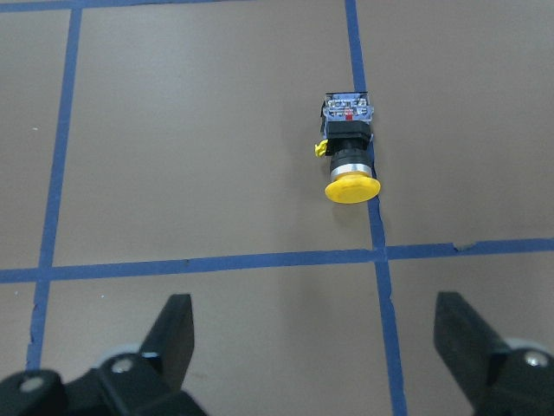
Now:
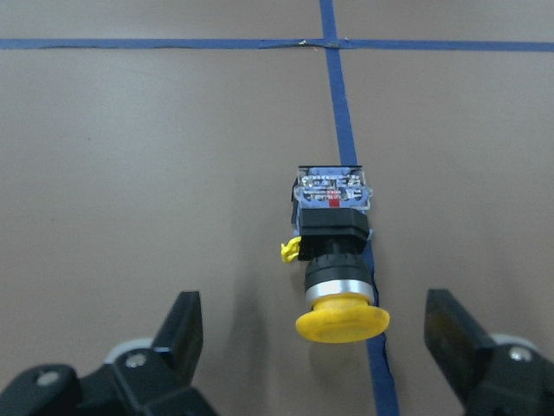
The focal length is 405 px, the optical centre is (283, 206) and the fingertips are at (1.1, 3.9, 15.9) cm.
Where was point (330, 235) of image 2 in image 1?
[346, 138]
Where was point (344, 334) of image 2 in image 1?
[354, 196]
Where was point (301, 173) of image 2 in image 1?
[327, 98]
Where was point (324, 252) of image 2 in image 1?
[342, 148]
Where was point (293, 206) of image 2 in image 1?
[322, 120]
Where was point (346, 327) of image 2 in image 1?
[354, 190]
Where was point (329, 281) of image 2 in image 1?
[345, 165]
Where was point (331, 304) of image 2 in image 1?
[346, 177]
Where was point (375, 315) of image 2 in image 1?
[371, 183]
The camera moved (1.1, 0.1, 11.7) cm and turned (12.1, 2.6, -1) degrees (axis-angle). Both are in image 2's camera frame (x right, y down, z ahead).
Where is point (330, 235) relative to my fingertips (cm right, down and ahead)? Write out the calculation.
Match in image 1: (346, 138)
Lens distortion: small, but the shift is too small to rely on once the turn is undone
Depth ~ 17.7 cm
Right of the camera = (x - centre x) * depth / focal length = (330 - 283) * 17.7 / 405 = 2.1 cm
Down from the camera = (y - centre y) * depth / focal length = (235 - 206) * 17.7 / 405 = 1.3 cm
From the fingertips = (right, down, depth) - fingertips = (2.1, 1.3, 17.7) - (1.1, 3.9, 15.9) = (1.0, -2.6, 1.8) cm
Between the fingers? no
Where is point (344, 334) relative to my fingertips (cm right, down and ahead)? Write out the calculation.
Match in image 1: (354, 196)
Lens distortion: small
Without the rotation = (354, 196) rotated by (-12.1, -2.6, 1) degrees = (336, 283)
Shift in y = 283 - 334 = -51 px
Pixels from centre = 283 - 206 = 77 px
Depth = (focal length * move down - pixels from centre * move ahead) / shift = (405 * 0.1 - 77 * 11.7) / (-51) = (40.5 - 900.9) / (-51) = -860.4 / (-51) = 16.9 cm
Right of the camera = (x - centre x) * depth / focal length = (344 - 283) * 16.9 / 405 = 2.5 cm
Down from the camera = (y - centre y) * depth / focal length = (334 - 206) * 16.9 / 405 = 5.3 cm
From the fingertips = (right, down, depth) - fingertips = (2.5, 5.3, 16.9) - (1.1, 3.9, 15.9) = (1.4, 1.4, 1.0) cm
Between the fingers? maybe
